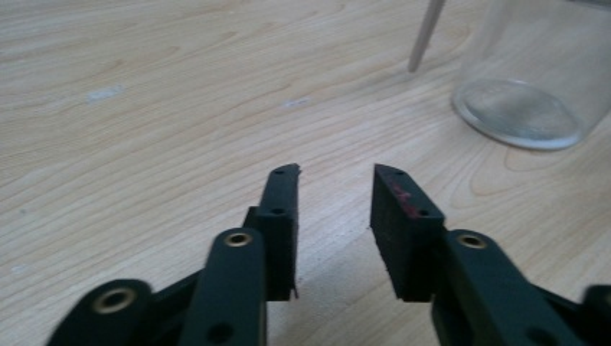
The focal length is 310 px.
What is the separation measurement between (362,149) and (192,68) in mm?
141

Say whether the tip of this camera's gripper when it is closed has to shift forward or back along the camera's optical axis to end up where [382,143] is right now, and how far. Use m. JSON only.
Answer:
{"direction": "forward", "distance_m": 0.064}

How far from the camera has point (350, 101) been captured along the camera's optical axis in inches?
8.00

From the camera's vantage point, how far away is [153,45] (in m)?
0.250

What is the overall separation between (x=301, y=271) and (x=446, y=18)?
283 millimetres

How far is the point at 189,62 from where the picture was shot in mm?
233

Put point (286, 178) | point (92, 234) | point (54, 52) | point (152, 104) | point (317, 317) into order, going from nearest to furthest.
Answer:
point (286, 178) → point (317, 317) → point (92, 234) → point (152, 104) → point (54, 52)

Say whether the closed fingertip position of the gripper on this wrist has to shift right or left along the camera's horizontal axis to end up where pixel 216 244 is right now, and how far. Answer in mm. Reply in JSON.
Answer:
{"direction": "left", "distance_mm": 29}

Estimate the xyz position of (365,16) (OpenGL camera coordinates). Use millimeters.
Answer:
(56, 147, -292)

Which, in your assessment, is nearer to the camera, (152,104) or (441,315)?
(441,315)

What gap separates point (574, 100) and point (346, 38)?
167mm

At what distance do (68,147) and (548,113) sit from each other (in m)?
0.256

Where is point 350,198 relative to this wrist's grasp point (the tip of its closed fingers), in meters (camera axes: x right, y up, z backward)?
(0.012, -0.005, -0.038)

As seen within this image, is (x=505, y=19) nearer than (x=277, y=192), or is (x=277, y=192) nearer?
(x=277, y=192)

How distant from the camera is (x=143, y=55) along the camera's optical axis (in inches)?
9.43

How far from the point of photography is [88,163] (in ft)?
0.538

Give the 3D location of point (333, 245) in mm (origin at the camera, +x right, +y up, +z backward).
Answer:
(12, -31, -135)

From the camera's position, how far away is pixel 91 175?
0.522 ft

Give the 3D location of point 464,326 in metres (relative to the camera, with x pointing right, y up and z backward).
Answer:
(0.032, -0.031, -0.062)

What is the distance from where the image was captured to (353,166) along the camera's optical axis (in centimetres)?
16.5

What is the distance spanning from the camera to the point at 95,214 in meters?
0.143

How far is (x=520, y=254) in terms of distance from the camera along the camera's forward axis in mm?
132

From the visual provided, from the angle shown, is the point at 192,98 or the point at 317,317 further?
the point at 192,98

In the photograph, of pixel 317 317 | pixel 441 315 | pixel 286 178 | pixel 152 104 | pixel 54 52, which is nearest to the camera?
pixel 441 315

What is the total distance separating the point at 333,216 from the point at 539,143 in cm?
12.5

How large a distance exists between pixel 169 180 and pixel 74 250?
49 millimetres

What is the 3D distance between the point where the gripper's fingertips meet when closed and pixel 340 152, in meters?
0.063
